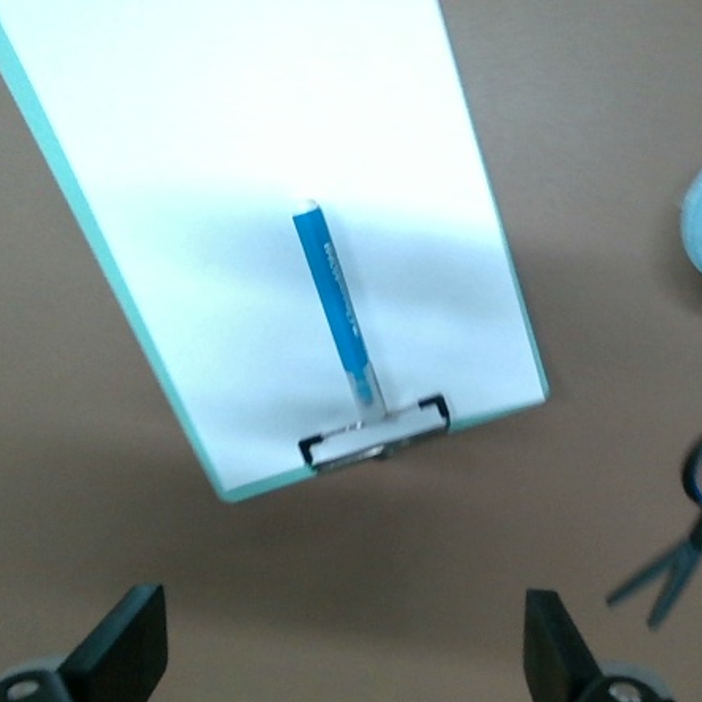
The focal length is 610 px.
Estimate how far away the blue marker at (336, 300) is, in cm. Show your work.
True size ≈ 13.4 cm
Opposite edges: (304, 203), (376, 419)
Apparent size = √((376 − 304)² + (419 − 203)²) = 228 px
Depth = focal length × true size ÷ apparent size = 610 × 13.4 ÷ 228 = 35.9 cm
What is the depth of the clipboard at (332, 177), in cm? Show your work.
True size ≈ 22.2 cm
Opposite edges: (94, 253), (472, 133)
Apparent size = √((472 − 94)² + (253 − 133)²) = 397 px
Depth = focal length × true size ÷ apparent size = 610 × 22.2 ÷ 397 = 34.1 cm
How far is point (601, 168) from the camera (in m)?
0.334
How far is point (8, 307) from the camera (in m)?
0.358
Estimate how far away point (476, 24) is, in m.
0.310
